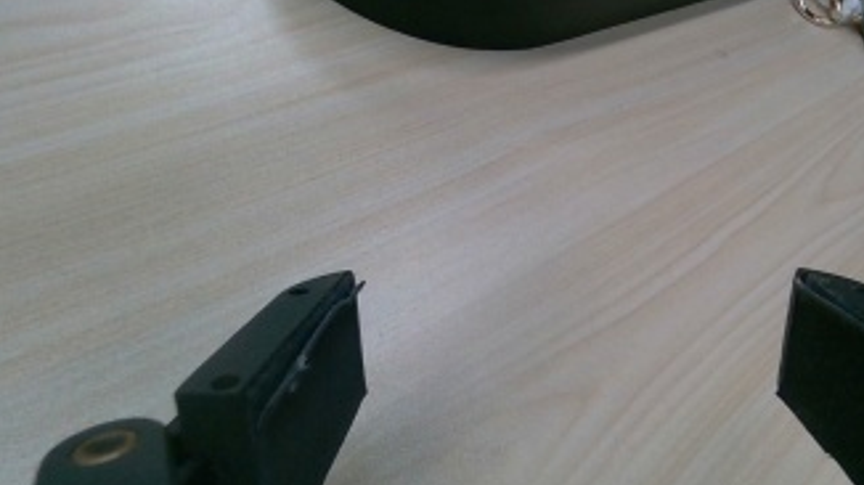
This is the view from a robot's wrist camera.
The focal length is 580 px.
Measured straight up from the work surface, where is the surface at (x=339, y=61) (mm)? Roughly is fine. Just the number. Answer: 0
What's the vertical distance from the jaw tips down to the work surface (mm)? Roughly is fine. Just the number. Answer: 46
